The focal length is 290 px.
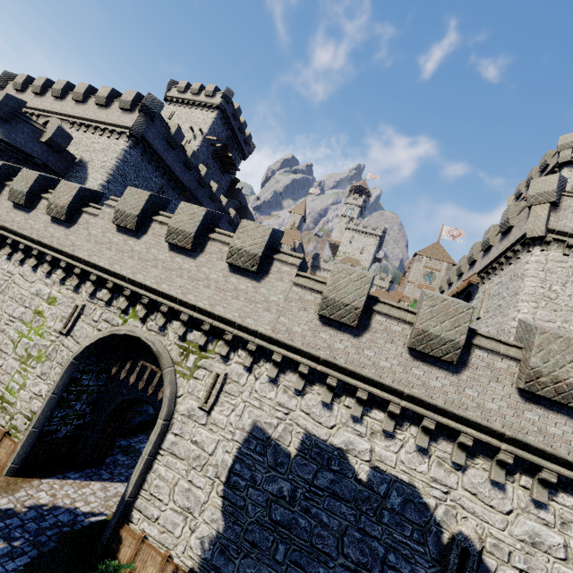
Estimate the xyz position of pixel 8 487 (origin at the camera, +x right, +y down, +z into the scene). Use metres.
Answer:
(-9.95, 7.19, 10.25)

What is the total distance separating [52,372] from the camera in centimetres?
1187

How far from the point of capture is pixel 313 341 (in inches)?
380

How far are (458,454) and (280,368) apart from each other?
19.0 feet

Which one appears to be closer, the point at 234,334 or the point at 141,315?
the point at 234,334

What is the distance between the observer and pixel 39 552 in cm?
849

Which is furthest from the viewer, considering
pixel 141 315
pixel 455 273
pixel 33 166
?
pixel 455 273

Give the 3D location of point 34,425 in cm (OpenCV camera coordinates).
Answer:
(-972, 537, 1105)

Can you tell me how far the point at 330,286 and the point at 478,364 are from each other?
16.1 feet

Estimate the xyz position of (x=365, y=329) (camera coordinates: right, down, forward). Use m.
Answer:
(2.61, 1.40, 9.44)

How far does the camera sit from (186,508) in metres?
9.28

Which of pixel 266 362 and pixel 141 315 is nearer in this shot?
pixel 266 362

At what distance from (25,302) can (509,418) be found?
19.4 meters

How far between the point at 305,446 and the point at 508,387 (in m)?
6.23

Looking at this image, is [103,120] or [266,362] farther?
[103,120]

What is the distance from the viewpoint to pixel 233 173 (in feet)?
153

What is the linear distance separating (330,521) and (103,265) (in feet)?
41.7

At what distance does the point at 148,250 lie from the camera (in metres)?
12.2

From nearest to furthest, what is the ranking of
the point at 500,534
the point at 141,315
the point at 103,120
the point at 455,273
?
the point at 500,534 < the point at 141,315 < the point at 103,120 < the point at 455,273

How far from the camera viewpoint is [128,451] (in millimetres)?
15516

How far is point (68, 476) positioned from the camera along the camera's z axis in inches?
472

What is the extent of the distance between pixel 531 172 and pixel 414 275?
21.1 meters

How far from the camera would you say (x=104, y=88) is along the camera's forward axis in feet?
85.2
